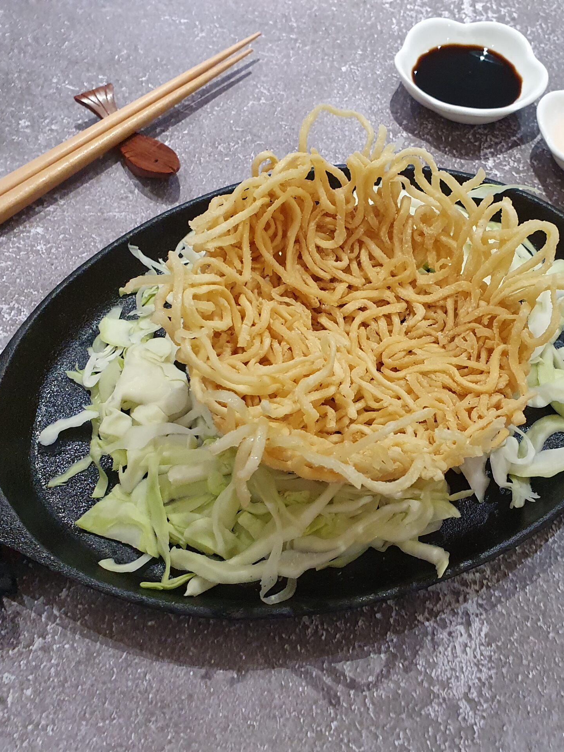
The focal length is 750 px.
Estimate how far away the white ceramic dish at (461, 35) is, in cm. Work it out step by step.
Edges: (396, 69), (546, 69)
Physical size ~ 7.4 cm
Size in pixels = 546 - 396 = 150 px
Distance = focal length * physical size / size in pixels = 750 * 7.4 / 150 = 37.0 cm
